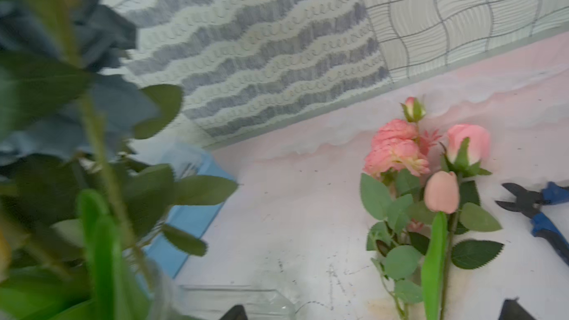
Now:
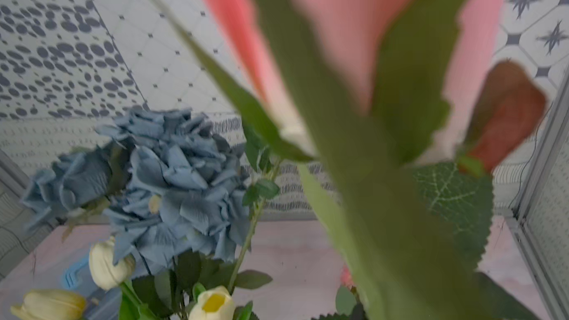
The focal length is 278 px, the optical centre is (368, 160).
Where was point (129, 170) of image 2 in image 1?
out of view
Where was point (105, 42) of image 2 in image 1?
out of view
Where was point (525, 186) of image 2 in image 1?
out of view
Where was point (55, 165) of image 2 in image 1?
out of view
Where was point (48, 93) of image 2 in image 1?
out of view
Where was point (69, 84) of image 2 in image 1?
out of view
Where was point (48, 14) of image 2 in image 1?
out of view
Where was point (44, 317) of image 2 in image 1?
out of view
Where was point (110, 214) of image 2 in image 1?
out of view
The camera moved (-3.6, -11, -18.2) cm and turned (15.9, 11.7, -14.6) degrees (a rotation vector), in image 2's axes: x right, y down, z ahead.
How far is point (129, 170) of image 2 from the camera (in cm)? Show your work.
In image 1: out of view, so can't triangulate
Estimated depth ~ 27.9 cm
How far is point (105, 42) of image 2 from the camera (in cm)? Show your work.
In image 1: out of view, so can't triangulate
Estimated depth ~ 47.8 cm
